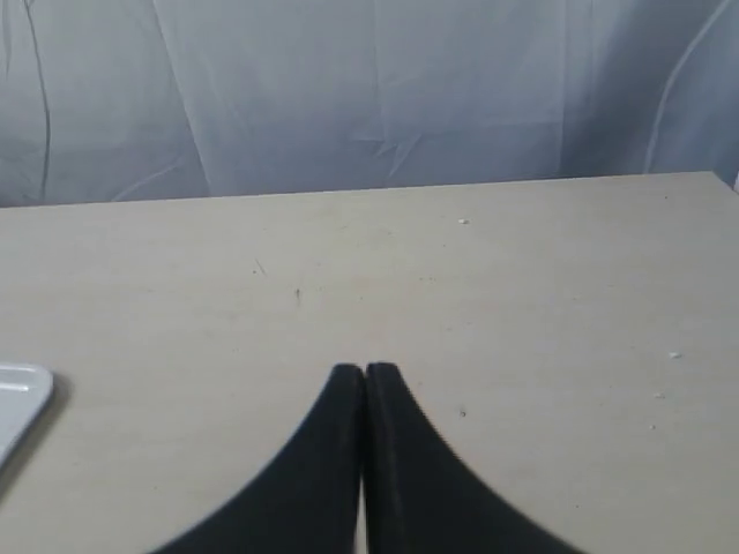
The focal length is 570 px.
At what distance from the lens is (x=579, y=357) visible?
41.4cm

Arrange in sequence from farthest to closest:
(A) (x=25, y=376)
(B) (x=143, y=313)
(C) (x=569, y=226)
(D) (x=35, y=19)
(D) (x=35, y=19) → (C) (x=569, y=226) → (B) (x=143, y=313) → (A) (x=25, y=376)

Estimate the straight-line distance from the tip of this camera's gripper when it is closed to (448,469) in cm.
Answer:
4.3

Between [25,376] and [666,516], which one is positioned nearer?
[666,516]

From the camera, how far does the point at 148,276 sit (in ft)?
1.728

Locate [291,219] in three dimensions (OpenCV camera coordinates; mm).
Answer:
(-80, -34, 593)

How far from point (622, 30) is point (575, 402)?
1.502 ft

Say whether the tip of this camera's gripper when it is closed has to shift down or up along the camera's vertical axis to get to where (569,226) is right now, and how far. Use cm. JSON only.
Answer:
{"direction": "up", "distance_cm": 5.7}

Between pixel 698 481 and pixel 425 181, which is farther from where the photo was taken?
pixel 425 181

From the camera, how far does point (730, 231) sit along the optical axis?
1.740 feet

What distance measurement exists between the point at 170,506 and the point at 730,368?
37.8 cm

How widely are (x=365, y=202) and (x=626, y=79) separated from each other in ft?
1.134

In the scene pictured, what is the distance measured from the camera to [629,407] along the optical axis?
37.5 cm

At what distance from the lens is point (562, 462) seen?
346mm

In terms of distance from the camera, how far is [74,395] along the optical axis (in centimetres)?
41.4

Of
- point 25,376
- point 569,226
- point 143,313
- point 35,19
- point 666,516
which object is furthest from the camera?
point 35,19

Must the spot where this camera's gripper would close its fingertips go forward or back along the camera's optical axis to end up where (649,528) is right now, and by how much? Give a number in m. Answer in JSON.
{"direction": "forward", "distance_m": 0.190}

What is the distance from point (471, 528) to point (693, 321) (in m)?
0.443

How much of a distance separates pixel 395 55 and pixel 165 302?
38.0 cm

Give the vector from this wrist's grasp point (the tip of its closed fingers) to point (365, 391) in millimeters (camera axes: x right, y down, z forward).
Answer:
(0, -7, -19)

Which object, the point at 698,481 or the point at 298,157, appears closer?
the point at 698,481

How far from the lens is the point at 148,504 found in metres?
0.340

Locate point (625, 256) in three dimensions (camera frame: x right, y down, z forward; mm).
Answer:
(228, 3, 509)

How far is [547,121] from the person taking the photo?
70.4 cm

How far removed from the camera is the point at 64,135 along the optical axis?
2.394ft

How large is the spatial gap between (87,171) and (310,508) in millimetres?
794

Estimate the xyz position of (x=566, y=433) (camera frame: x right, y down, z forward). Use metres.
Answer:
(0.125, 0.114, 0.363)
